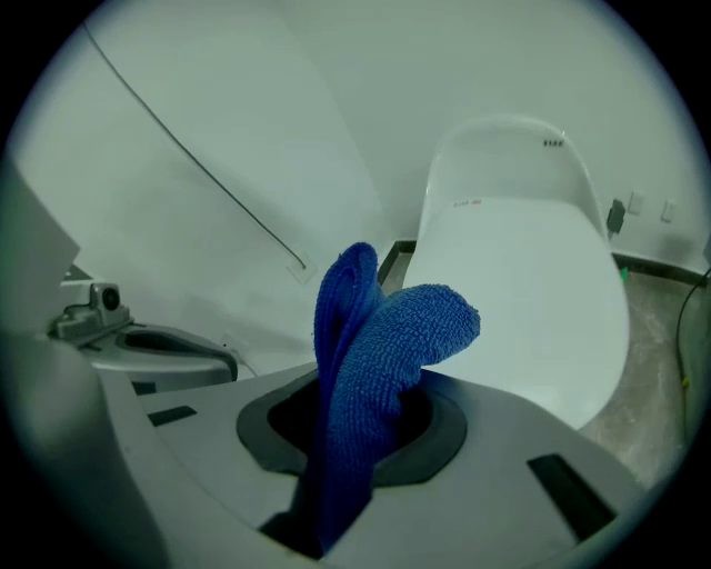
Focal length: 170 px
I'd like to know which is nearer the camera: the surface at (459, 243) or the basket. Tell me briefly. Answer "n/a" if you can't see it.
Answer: n/a
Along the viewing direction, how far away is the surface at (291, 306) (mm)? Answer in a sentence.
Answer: The z-distance from the camera to the surface at (291, 306) is 526 millimetres.
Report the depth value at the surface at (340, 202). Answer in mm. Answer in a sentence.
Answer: Along the camera's viewing axis, the surface at (340, 202) is 657 millimetres out.
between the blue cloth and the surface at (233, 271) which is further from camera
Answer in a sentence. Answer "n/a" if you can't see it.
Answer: Of the blue cloth and the surface at (233, 271), the more distant from the viewpoint is the surface at (233, 271).
